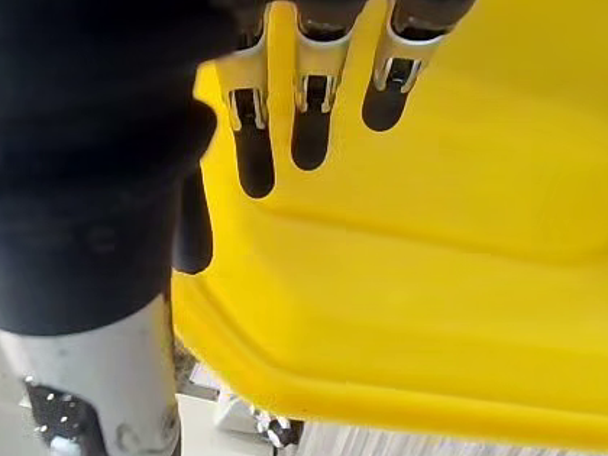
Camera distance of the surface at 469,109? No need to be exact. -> The camera is 19 centimeters from the surface at 469,109.
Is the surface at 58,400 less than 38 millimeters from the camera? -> no
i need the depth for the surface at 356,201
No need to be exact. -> 19 centimeters.
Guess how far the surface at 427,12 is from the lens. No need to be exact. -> Its depth is about 10 centimeters.
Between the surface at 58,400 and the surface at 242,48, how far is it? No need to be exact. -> Roughly 9 centimeters in a straight line.
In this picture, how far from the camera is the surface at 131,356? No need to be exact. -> I'd estimate 6 centimeters.
